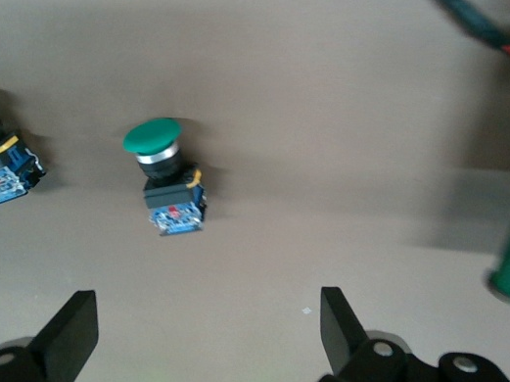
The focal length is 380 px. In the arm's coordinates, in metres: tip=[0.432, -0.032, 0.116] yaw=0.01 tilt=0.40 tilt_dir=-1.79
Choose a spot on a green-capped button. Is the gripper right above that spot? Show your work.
Green-capped button: pixel (152, 136)
Where the gripper would land: (235, 161)
Gap right in the image ~ -0.052 m
Gap up in the image ~ 0.029 m
Image right, in the arm's axes = (cos(yaw), sin(yaw)) = (cos(0.01), sin(0.01)) = (1.000, 0.010)
Image up, in the arm's axes = (-sin(yaw), cos(yaw)) = (-0.010, 1.000)
Move = gap right * image right + gap up * image up = -0.052 * (1.000, 0.010) + 0.029 * (-0.010, 1.000) = (-0.052, 0.028) m
Goal = tip + move = (0.432, -0.032) + (-0.052, 0.028) = (0.380, -0.004) m
Distance to move = sqrt((-0.052)**2 + 0.028**2) = 0.059 m
Lined up (within 0.02 m)? 0.059 >= 0.02, so no
